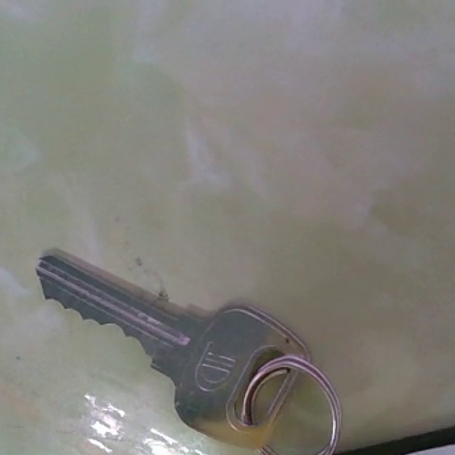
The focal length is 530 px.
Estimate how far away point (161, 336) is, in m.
0.098
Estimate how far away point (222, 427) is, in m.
0.101
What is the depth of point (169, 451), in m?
0.104
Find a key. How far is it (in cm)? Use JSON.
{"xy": [210, 355], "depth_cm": 9.8}
